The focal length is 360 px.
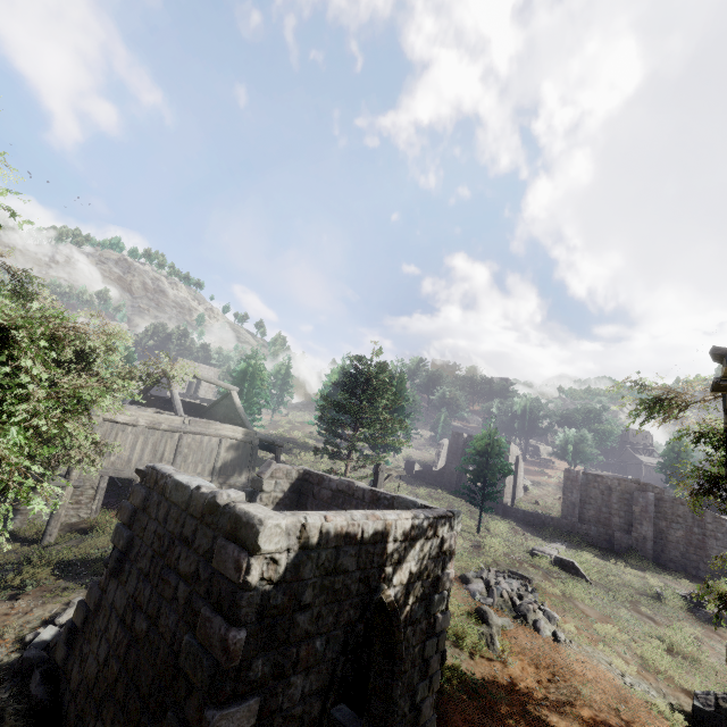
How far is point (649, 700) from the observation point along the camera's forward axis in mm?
11891

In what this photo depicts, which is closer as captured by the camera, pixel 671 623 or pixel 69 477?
pixel 69 477

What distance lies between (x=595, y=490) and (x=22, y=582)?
120ft

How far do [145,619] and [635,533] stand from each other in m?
35.0

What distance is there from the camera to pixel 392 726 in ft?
22.2

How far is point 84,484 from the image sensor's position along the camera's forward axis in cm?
1675

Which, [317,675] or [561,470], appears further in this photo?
[561,470]

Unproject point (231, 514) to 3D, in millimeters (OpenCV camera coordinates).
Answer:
(-1859, 2114, 5105)

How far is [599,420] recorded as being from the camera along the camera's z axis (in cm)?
6806

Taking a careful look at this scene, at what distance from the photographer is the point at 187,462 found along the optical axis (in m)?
20.3

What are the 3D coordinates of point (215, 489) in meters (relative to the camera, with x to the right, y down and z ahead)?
(-2.46, 2.09, 6.04)

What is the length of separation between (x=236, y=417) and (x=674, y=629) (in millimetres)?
26141

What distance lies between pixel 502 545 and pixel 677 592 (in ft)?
32.1

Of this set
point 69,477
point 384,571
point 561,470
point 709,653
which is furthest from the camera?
point 561,470

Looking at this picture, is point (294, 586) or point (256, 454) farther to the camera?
point (256, 454)

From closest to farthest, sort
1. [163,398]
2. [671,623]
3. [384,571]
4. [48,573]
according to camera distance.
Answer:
[384,571] < [48,573] < [671,623] < [163,398]

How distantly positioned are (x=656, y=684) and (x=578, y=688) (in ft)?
16.7

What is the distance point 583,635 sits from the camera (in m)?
15.2

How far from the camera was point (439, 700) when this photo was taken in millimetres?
9133

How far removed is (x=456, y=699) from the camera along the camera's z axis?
9414mm

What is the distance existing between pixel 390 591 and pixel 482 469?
68.6 feet

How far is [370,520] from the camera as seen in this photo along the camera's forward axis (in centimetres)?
639

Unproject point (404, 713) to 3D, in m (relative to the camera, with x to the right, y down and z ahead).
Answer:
(0.82, 6.96, 7.21)
